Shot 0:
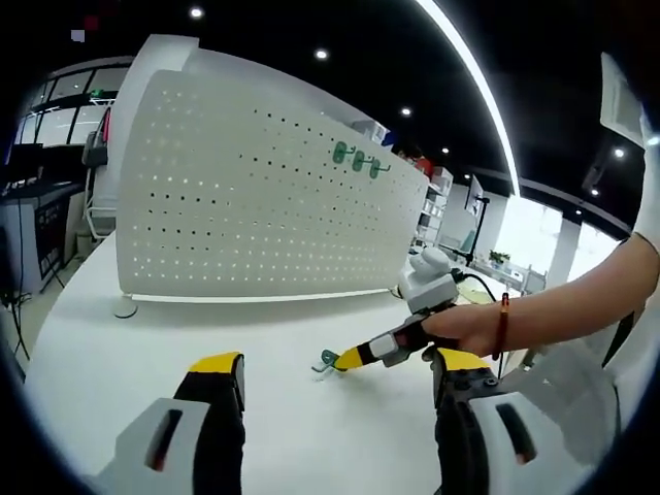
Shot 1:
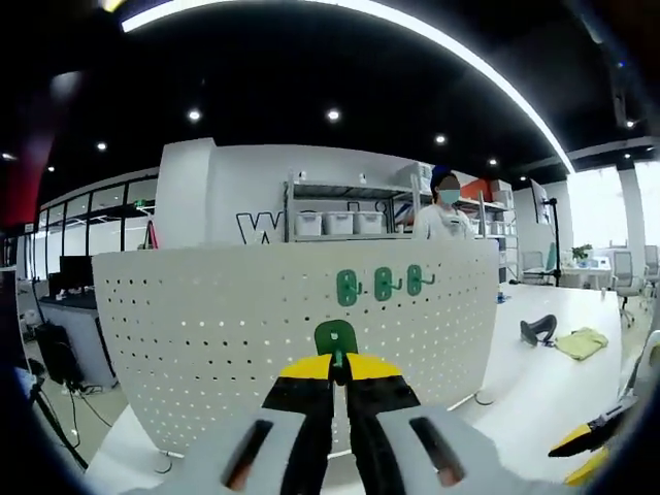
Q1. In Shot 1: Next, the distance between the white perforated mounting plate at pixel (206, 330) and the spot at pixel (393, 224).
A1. Roughly 121 in in a straight line.

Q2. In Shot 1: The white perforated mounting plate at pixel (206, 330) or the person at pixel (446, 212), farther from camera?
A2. My answer is the person.

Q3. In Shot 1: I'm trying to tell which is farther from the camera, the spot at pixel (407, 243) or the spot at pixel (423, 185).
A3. The spot at pixel (423, 185) sits farther back.

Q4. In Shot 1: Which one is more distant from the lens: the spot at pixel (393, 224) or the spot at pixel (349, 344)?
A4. Probably the spot at pixel (393, 224).

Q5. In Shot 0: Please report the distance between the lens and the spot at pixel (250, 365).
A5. Close to 10 in.

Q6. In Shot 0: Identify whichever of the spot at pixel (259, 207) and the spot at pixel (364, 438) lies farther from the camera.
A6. Farther: the spot at pixel (259, 207)

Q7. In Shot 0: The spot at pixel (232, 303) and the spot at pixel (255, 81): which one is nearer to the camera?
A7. The spot at pixel (232, 303) sits closer.

